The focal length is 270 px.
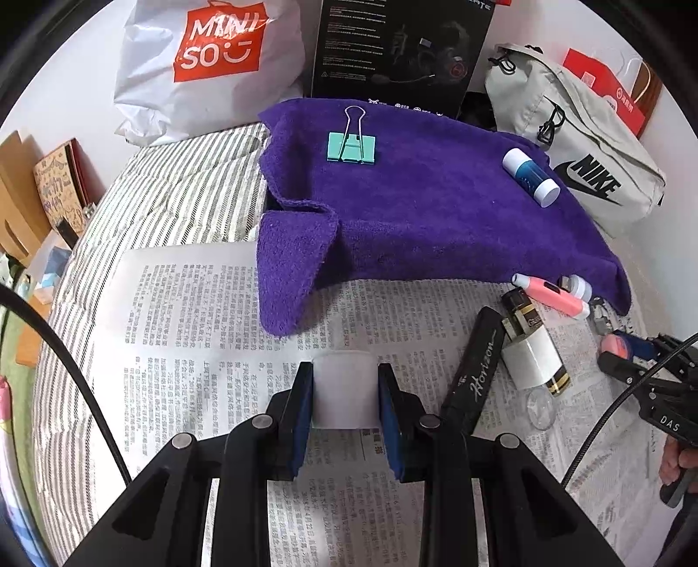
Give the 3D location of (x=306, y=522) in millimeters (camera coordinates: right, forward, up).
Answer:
(-17, 88, -97)

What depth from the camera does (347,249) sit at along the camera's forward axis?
0.13 m

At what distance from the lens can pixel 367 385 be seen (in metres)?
0.10

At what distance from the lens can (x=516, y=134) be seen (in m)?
0.27

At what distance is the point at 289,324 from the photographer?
119 mm

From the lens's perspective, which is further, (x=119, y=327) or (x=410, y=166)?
(x=410, y=166)

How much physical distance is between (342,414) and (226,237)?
0.14m

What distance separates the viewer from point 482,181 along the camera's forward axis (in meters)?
0.23

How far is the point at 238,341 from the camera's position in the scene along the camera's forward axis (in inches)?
5.05

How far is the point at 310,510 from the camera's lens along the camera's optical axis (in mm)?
92

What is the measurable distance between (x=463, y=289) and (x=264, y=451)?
14.9 centimetres

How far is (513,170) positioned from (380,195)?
20.1cm

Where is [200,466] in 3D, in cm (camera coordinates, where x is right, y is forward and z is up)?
(-4.3, 6.1, -4.9)

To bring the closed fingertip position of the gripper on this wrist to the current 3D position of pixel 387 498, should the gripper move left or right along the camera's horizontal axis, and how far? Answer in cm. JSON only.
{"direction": "right", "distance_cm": 2.0}

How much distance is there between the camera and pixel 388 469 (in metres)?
0.11

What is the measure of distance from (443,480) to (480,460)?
18 millimetres

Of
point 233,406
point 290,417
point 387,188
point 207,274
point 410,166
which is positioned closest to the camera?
point 290,417

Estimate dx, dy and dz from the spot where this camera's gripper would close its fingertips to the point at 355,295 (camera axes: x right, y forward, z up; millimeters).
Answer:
(7, 21, 39)

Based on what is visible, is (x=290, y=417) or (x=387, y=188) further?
(x=387, y=188)

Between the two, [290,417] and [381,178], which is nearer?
[290,417]

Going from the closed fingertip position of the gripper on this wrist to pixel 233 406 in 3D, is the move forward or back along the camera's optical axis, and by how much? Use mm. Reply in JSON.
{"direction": "back", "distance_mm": 19}

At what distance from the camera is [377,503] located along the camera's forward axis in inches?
3.80

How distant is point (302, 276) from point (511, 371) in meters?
0.13

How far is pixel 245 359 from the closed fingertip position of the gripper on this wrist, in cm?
5.0

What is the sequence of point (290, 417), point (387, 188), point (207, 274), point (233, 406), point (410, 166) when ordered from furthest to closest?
1. point (410, 166)
2. point (387, 188)
3. point (207, 274)
4. point (233, 406)
5. point (290, 417)

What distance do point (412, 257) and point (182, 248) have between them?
0.472 feet

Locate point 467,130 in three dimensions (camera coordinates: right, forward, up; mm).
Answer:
(149, 250, 208)
